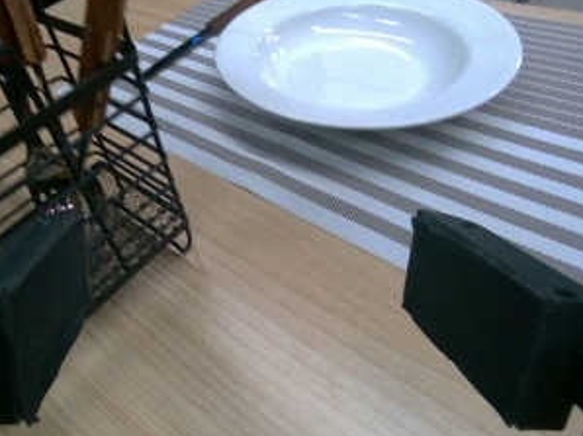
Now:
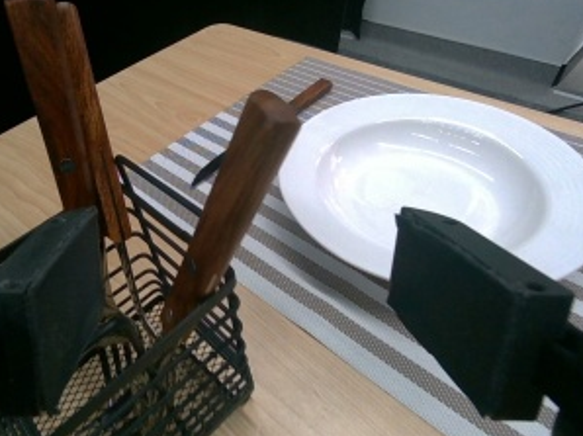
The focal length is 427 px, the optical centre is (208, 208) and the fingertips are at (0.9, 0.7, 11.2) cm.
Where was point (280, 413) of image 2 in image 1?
[220, 256]
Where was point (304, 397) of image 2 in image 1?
[243, 241]
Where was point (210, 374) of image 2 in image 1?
[142, 221]
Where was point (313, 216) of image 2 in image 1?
[249, 84]
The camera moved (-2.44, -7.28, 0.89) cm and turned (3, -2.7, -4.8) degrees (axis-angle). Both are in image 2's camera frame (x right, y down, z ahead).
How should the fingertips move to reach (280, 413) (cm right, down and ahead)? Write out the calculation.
Match in image 1: (220, 256)
Lens distortion: small
Corrected for the turn = (220, 256) rotated by (-3, 2.7, 4.8) degrees = (235, 281)
Parallax in y = 281 - 413 = -132 px
Pixels from centre = 281 - 208 = 73 px
Depth = (focal length * move down - pixels from centre * move ahead) / parallax = (427 * (-7.28) - 73 * 0.89) / (-132) = (-3108.56 - 64.97) / (-132) = -3173.53 / (-132) = 24.0 cm
Right of the camera = (x - centre x) * depth / focal length = (280 - 208) * 24.0 / 427 = 4.0 cm
Down from the camera = (y - centre y) * depth / focal length = (413 - 208) * 24.0 / 427 = 11.5 cm
Offset = (right, down, depth) - fingertips = (4.0, 11.5, 24.0) - (0.9, 0.7, 11.2) = (3.1, 10.8, 12.8) cm
Would closing now pinch that exact spot? no
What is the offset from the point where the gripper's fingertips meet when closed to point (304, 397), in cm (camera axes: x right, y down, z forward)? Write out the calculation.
Match in image 1: (243, 241)
Lens distortion: small
Corrected for the turn = (243, 241) rotated by (-3, 2.7, 4.8) degrees = (260, 267)
Parallax in y = 267 - 397 = -130 px
Pixels from centre = 267 - 208 = 59 px
Depth = (focal length * move down - pixels from centre * move ahead) / parallax = (427 * (-7.28) - 59 * 0.89) / (-130) = (-3108.56 - 52.51) / (-130) = -3161.07 / (-130) = 24.3 cm
Right of the camera = (x - centre x) * depth / focal length = (304 - 208) * 24.3 / 427 = 5.5 cm
Down from the camera = (y - centre y) * depth / focal length = (397 - 208) * 24.3 / 427 = 10.8 cm
Offset = (right, down, depth) - fingertips = (5.5, 10.8, 24.3) - (0.9, 0.7, 11.2) = (4.6, 10.1, 13.1) cm
Would closing now pinch that exact spot? no
